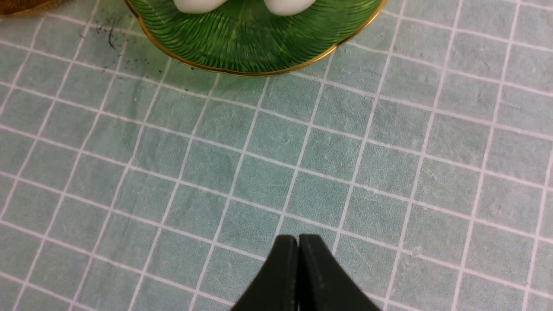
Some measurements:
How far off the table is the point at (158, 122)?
about 0.0 centimetres
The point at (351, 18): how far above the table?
about 1.6 centimetres
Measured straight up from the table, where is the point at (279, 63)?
about 2.0 centimetres
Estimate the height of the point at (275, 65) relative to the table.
about 2.1 centimetres
